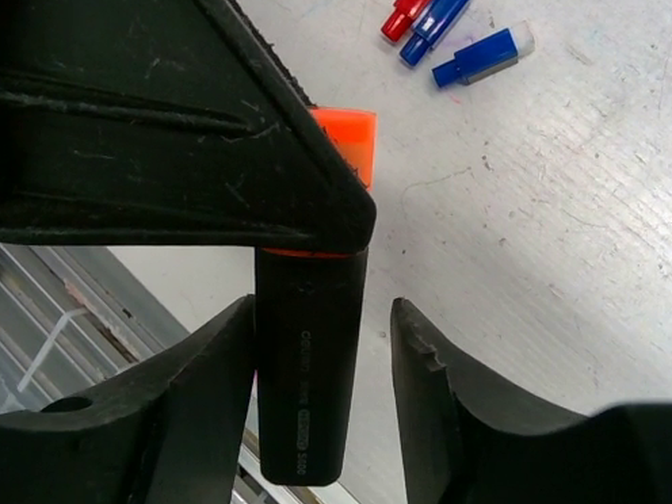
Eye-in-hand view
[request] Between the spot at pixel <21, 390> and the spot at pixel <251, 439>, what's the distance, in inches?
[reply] 6in
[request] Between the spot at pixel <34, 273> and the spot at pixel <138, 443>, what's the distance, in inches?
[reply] 11in
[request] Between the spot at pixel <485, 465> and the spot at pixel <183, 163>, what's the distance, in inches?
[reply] 3in
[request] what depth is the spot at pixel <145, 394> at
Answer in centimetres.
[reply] 8cm
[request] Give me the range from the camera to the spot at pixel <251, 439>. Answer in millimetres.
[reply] 279mm
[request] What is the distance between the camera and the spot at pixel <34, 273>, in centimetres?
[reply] 32cm
